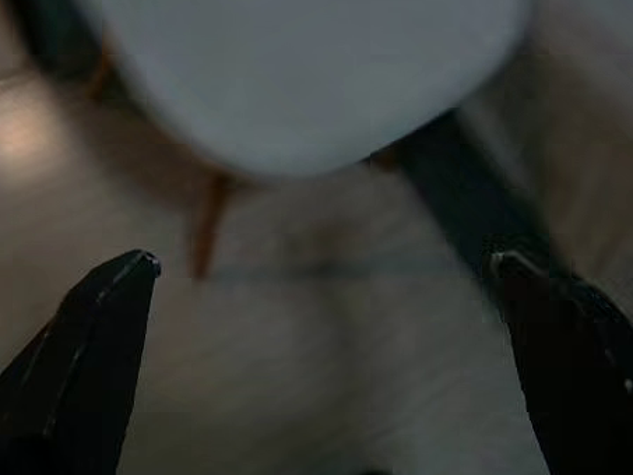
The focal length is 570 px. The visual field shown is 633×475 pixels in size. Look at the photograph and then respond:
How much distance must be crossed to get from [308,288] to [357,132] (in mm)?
417

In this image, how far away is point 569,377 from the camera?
8.6cm

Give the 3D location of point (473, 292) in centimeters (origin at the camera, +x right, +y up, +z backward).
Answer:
(24.0, -8.4, -89.6)

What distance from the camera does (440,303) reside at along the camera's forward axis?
87.9 cm

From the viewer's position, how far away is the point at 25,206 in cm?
81.9

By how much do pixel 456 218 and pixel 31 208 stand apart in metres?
0.619

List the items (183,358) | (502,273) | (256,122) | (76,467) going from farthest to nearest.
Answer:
(183,358), (256,122), (502,273), (76,467)

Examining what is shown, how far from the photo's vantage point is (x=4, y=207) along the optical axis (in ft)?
2.672

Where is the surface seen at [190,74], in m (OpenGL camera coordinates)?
(-0.107, 0.138, -0.473)

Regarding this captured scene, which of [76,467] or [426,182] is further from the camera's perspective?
[426,182]

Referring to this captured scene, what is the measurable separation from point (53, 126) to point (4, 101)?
9.2 centimetres

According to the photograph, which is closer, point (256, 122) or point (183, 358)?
point (256, 122)

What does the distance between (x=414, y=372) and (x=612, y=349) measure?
793mm

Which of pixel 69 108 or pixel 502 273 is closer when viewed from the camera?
pixel 502 273

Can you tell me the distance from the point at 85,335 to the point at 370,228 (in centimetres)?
84.3

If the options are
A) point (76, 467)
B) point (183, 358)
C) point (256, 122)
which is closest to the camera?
point (76, 467)

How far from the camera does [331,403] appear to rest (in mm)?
829

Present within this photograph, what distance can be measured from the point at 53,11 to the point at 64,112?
157 mm

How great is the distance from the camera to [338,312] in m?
0.860

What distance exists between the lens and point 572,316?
0.087m

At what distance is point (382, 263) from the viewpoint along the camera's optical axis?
35.08 inches

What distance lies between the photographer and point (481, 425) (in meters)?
0.827

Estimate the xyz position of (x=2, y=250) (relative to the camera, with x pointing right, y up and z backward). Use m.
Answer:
(-0.453, -0.020, -0.797)
